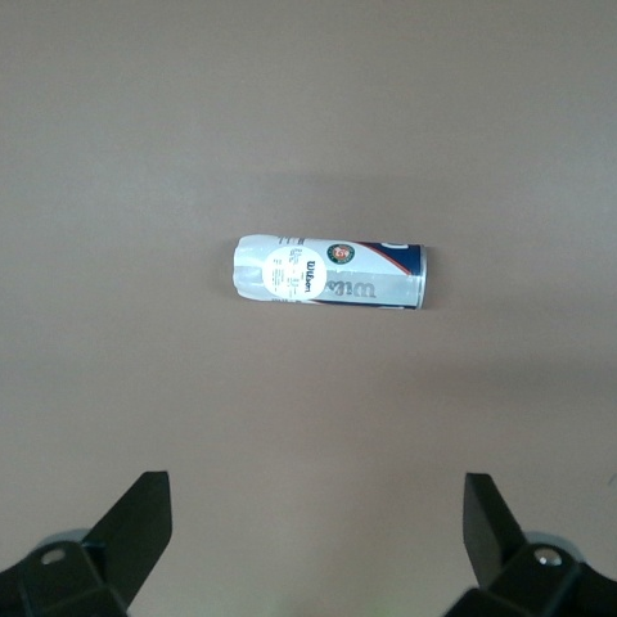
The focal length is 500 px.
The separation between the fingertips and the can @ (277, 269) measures 40 centimetres.
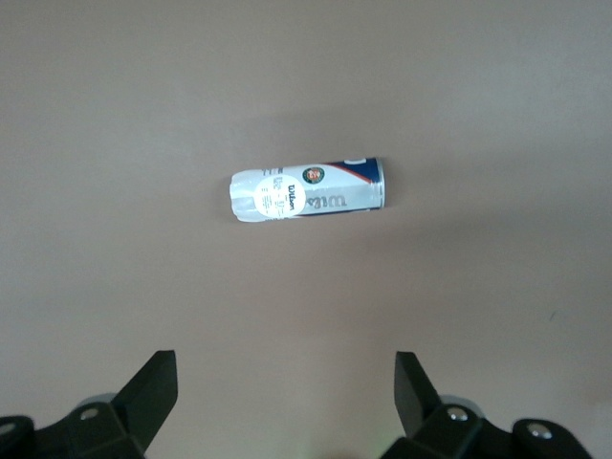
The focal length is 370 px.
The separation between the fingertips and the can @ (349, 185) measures 36 centimetres.
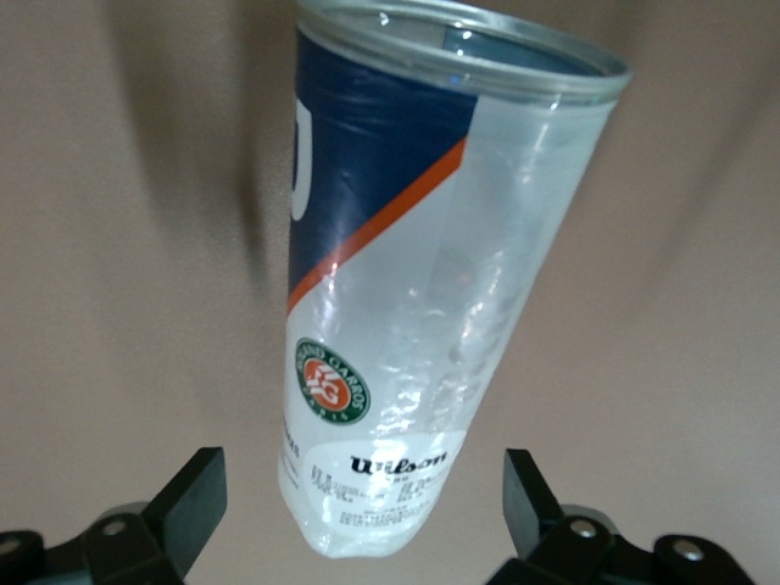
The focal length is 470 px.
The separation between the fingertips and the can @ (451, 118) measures 13 centimetres.
